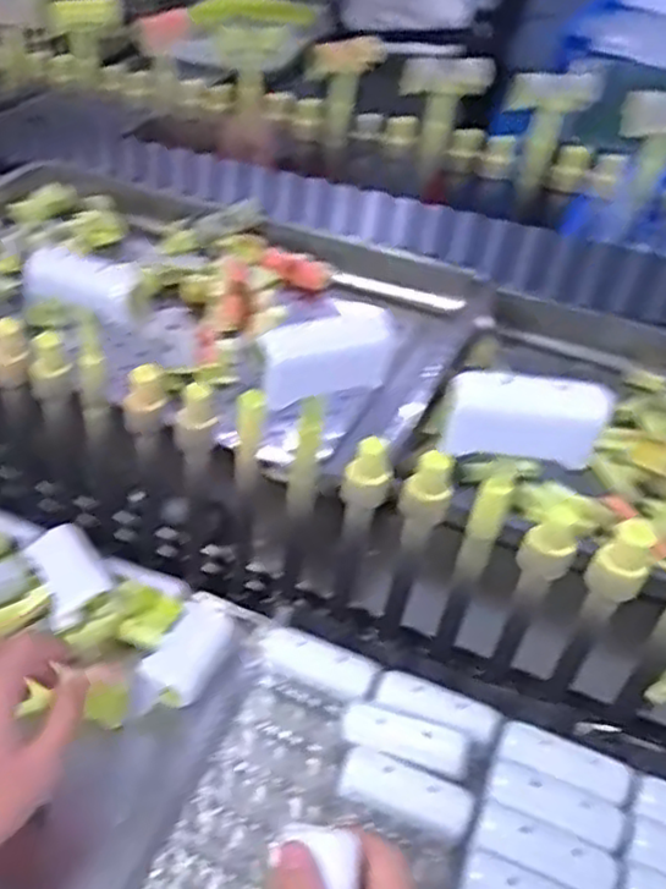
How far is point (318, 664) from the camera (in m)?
0.564
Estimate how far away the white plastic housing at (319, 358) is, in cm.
47.2
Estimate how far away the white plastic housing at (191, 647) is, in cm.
59.1
